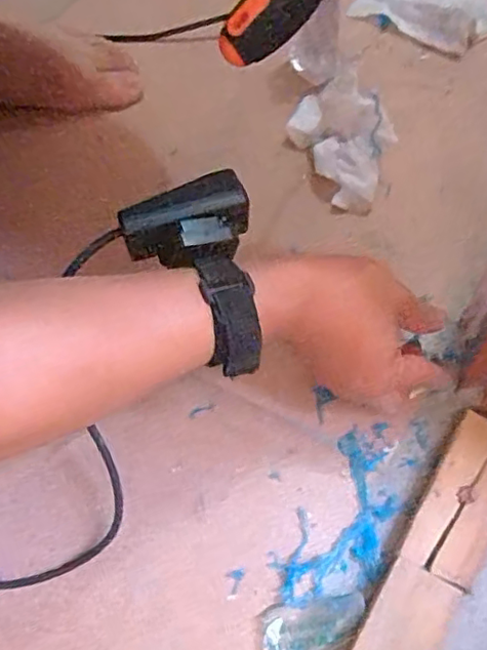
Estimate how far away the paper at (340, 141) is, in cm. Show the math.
Edges: (301, 99), (372, 207)
Actual size ≈ 10.8 cm
Size in the image = √((372 - 301)² + (207 - 99)²) = 129 px
Focal length ≈ 620 px
Distance = focal length · actual size / size in the image = 620 · 10.8 / 129 = 51.9 cm
